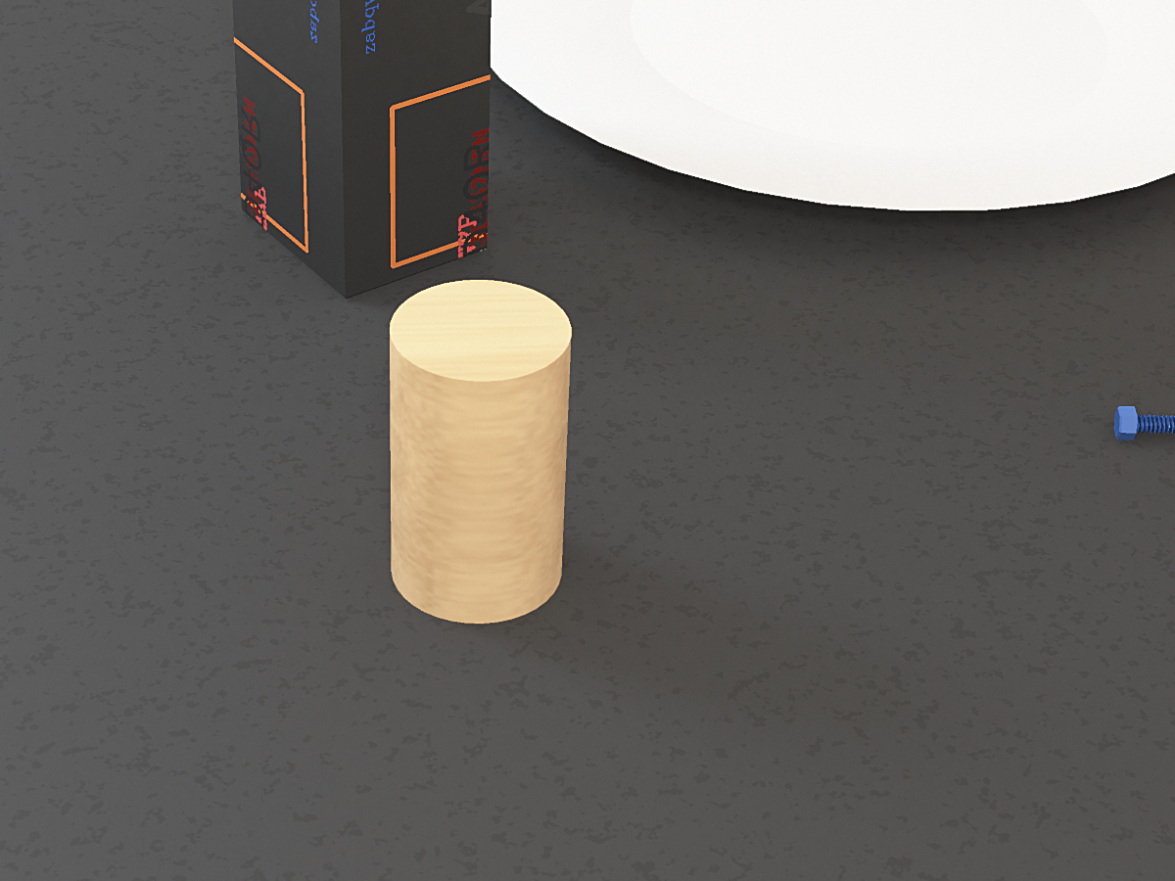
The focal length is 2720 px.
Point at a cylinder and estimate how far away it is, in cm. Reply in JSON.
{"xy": [478, 448], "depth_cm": 49.8}
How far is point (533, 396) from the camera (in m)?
0.49
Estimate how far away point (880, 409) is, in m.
0.58
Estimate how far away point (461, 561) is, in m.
0.51
